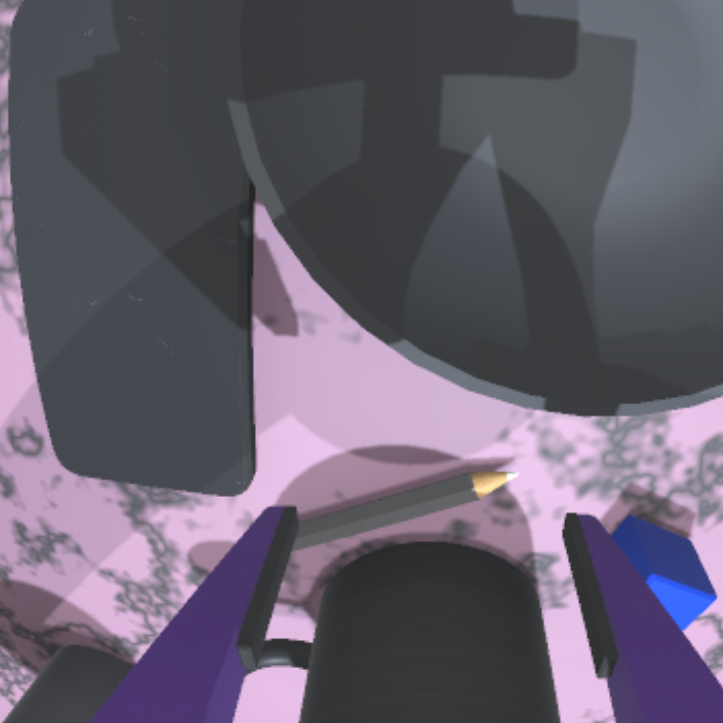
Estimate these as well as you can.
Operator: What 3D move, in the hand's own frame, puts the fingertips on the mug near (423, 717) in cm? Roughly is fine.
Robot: left: 0; down: 5; back: 1
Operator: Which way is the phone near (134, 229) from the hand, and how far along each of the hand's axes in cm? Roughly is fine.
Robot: left: 7; up: 6; forward: 4
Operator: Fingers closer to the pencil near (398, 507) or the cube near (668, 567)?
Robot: pencil
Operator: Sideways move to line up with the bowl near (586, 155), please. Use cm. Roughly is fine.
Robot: right: 4
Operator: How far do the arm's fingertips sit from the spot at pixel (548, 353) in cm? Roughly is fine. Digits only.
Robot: 4
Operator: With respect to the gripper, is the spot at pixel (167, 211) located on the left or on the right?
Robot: left
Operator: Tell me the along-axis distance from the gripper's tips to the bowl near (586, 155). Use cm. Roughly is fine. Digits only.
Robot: 4
